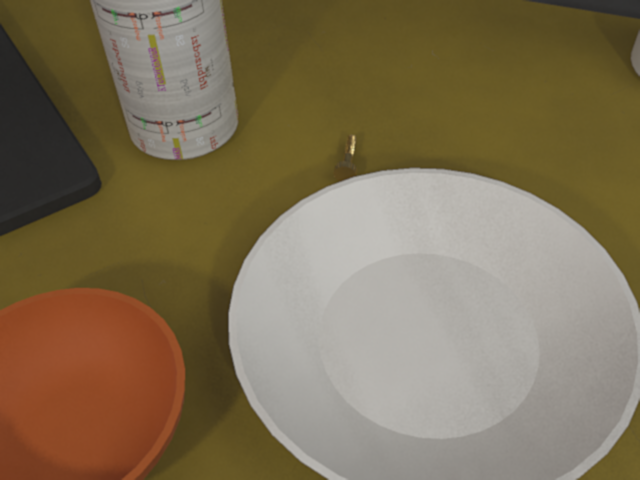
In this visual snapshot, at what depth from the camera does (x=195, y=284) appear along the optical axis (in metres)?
0.33

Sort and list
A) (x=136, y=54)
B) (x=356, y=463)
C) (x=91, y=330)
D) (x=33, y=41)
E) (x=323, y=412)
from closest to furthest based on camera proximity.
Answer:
1. (x=356, y=463)
2. (x=323, y=412)
3. (x=91, y=330)
4. (x=136, y=54)
5. (x=33, y=41)

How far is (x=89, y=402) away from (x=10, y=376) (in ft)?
0.11

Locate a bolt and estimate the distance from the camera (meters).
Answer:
(347, 165), 0.366 meters

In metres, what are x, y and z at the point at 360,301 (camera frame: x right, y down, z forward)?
(0.018, 0.027, 0.319)

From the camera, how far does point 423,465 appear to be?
0.26 m

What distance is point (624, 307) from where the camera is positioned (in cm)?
28.9

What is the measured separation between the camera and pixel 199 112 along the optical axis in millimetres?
363

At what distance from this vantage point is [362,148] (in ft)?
1.28

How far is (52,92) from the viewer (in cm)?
43.2

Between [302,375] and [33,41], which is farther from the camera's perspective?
[33,41]

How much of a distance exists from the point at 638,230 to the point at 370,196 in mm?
132

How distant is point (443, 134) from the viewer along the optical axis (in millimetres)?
397

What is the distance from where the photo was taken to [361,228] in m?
0.34

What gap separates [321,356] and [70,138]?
0.624ft

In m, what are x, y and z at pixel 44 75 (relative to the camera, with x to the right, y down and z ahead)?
(-0.171, -0.102, 0.444)

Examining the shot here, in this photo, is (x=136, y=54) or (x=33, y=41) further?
(x=33, y=41)

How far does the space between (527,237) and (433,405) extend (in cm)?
9.3
